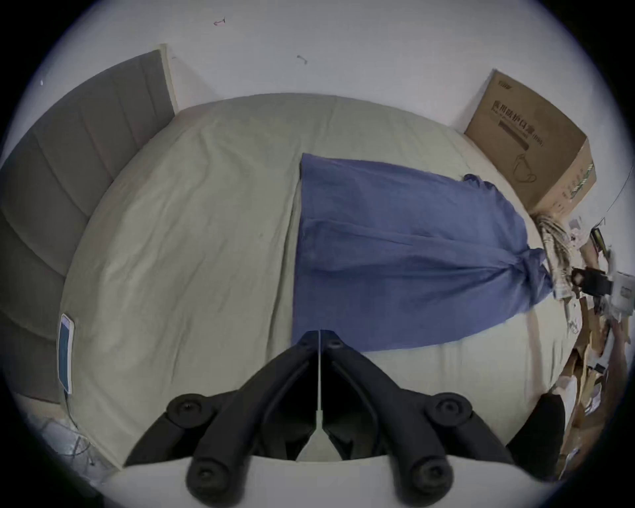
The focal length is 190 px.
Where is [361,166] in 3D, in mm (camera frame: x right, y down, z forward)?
(87, -175, 340)

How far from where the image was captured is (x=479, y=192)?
37.5cm

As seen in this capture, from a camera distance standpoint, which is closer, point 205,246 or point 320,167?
point 205,246

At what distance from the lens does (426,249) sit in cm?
25.7

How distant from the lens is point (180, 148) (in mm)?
348

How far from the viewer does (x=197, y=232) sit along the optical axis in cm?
23.4

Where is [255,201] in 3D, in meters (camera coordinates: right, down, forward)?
(-0.095, -0.081, 0.269)

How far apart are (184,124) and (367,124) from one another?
0.61m

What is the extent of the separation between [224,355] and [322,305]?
0.12 meters

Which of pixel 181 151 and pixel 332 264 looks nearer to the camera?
pixel 332 264

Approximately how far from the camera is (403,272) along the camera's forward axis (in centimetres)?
23.4

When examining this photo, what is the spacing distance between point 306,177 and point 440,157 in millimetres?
434

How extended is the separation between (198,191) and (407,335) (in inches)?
15.15

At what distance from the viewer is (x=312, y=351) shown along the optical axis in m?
0.09

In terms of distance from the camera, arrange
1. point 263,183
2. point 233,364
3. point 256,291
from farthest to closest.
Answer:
1. point 263,183
2. point 256,291
3. point 233,364

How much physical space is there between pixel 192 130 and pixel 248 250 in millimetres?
504

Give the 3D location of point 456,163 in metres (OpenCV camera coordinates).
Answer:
(0.434, -0.287, 0.438)

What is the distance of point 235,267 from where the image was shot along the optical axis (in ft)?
0.71

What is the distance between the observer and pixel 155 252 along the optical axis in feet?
0.70

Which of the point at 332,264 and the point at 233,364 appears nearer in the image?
the point at 233,364

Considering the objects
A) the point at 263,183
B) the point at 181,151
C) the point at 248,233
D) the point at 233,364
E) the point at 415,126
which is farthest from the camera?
the point at 415,126

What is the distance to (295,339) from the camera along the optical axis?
0.603 feet

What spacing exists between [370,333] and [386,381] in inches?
5.66
